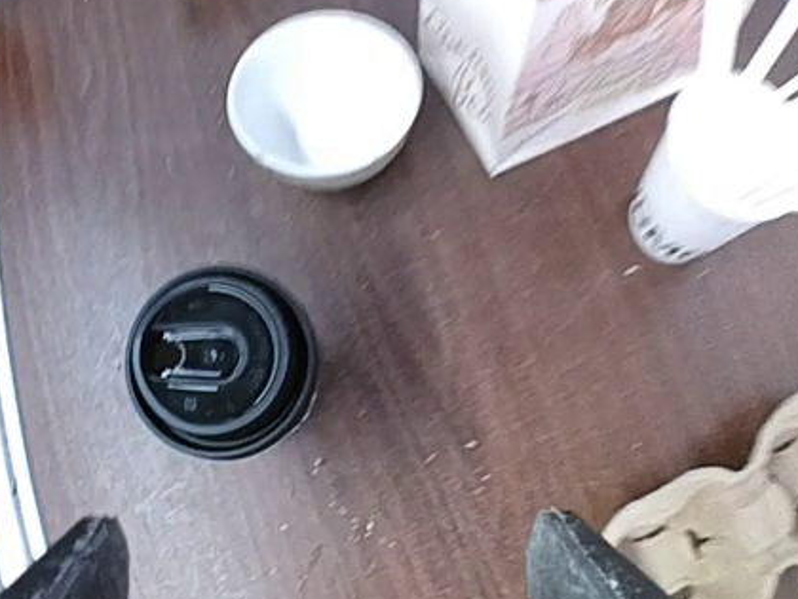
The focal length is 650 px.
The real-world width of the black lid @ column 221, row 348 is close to 8.3 centimeters.
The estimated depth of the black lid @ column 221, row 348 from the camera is 27.0 centimeters.
